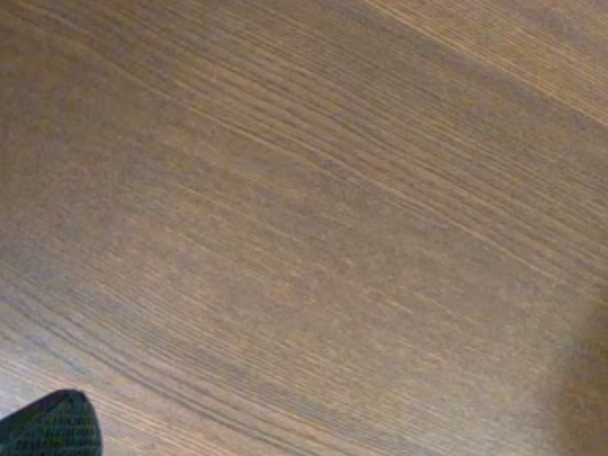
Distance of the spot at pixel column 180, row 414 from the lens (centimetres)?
I'd say 39.9 centimetres.

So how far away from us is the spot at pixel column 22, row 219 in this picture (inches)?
16.1 inches from the camera.

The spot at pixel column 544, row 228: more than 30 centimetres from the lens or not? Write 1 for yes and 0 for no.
1

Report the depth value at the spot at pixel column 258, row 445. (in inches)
15.6 inches from the camera.

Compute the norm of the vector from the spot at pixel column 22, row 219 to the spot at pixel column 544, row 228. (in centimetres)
About 31.5 centimetres, straight-line.

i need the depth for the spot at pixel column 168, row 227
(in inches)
Somewhere near 15.7 inches.

